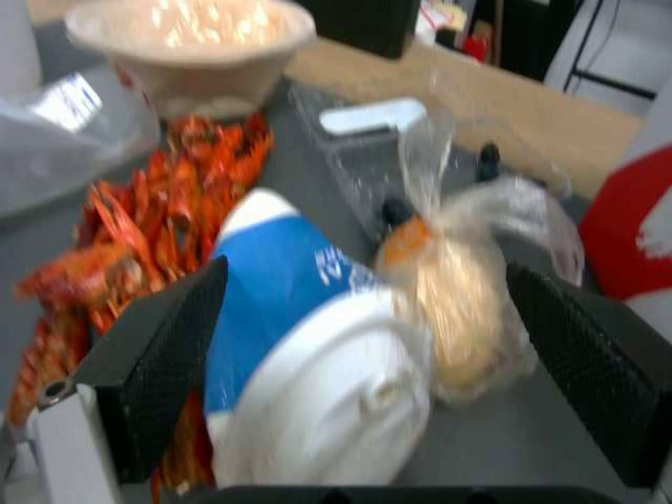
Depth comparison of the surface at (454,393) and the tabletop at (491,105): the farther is the tabletop at (491,105).
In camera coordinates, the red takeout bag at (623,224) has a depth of 23 cm.
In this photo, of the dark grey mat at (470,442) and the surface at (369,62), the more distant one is the surface at (369,62).
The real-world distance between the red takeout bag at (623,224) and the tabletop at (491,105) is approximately 22 cm.
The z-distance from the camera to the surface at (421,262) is 18 cm.
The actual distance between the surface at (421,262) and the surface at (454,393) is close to 5 cm.
